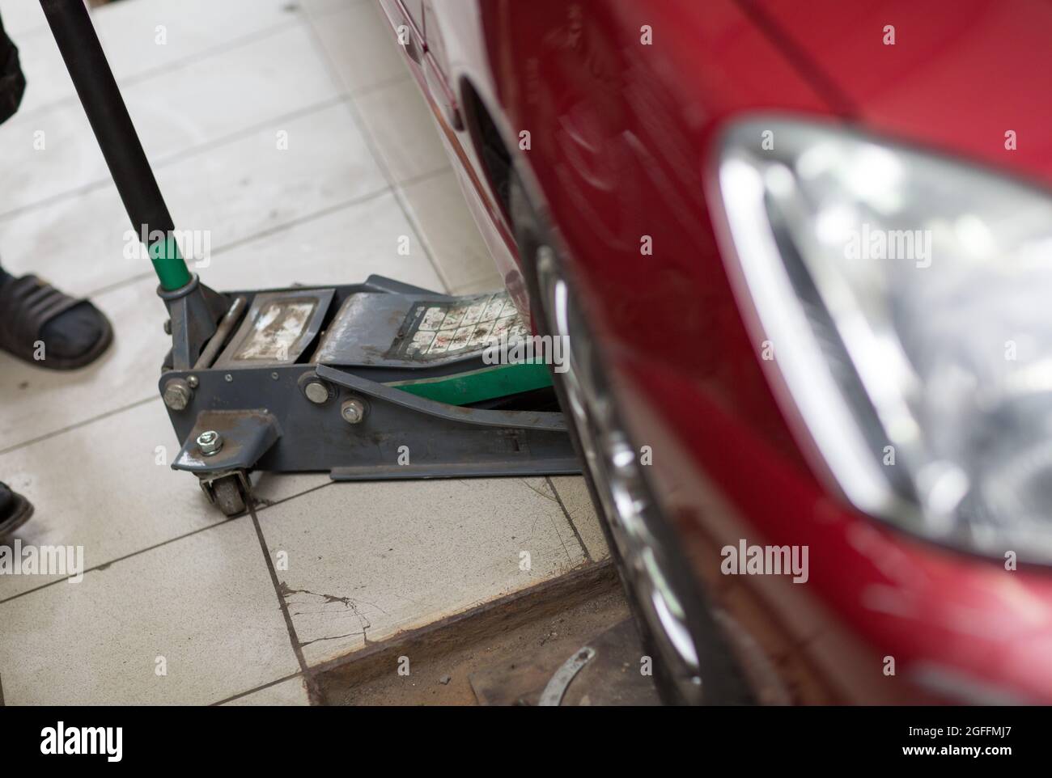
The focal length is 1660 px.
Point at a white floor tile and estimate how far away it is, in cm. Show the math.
Pixel: (411, 554)
Edge pixels: (279, 577), (566, 522)
Size in pixels = sqrt((566 - 279)^2 + (577 - 522)^2) = 292 px
Physical size ≈ 31.8 cm
Distance = focal length * physical size / size in pixels = 1660 * 31.8 / 292 = 180.8 cm
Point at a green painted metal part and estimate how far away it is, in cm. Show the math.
Pixel: (481, 382)
Edge pixels: (388, 385), (550, 374)
Size in pixels = sqrt((550 - 388)^2 + (385 - 374)^2) = 162 px
Physical size ≈ 18.0 cm
Distance = focal length * physical size / size in pixels = 1660 * 18.0 / 162 = 184.4 cm
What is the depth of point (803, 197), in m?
1.183
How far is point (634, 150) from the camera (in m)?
1.285
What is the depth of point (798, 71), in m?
1.198
